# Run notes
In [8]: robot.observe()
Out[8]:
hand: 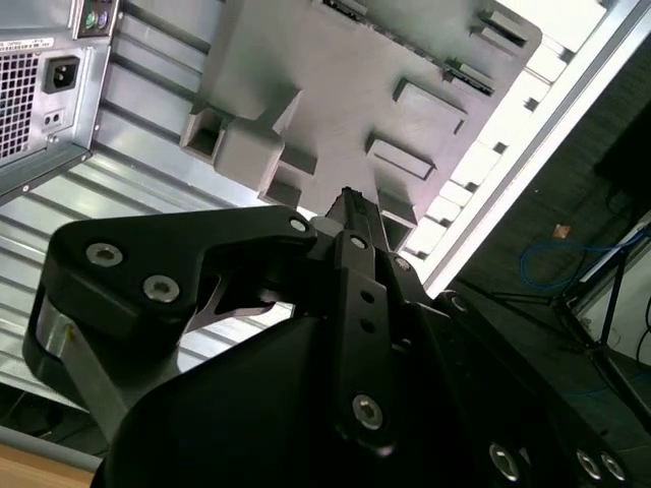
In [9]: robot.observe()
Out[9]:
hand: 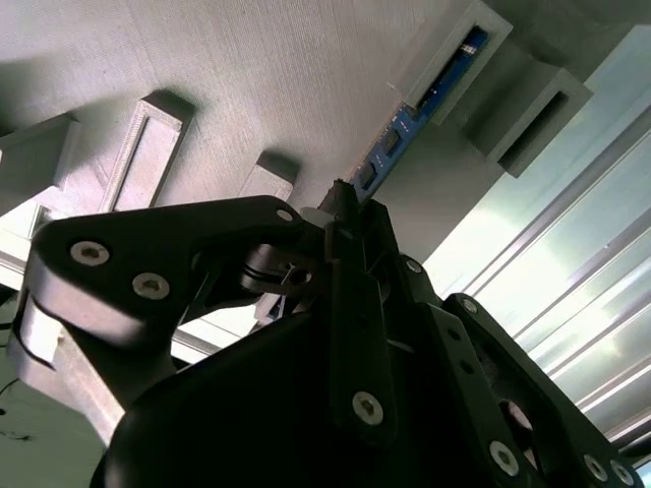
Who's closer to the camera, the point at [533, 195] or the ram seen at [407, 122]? The ram seen at [407, 122]
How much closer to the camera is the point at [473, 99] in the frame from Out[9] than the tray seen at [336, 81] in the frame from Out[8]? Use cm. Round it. 16 cm
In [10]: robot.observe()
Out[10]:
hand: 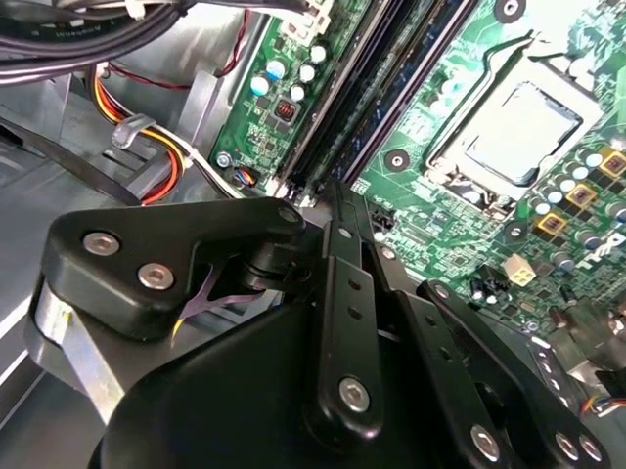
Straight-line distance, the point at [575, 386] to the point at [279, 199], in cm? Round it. 21 cm
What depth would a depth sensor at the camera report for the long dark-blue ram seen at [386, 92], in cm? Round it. 16 cm
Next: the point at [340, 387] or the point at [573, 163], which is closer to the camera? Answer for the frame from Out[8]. The point at [340, 387]
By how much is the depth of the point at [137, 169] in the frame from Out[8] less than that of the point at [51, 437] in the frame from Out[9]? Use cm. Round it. 114 cm
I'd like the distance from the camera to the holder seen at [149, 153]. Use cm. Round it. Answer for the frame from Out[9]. 16 cm
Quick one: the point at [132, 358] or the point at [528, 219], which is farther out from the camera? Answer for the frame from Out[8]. The point at [528, 219]
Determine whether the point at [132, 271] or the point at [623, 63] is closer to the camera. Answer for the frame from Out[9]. The point at [132, 271]
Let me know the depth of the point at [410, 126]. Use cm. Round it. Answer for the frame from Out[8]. 32 cm
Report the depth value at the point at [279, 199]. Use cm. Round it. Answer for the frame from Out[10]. 12 cm
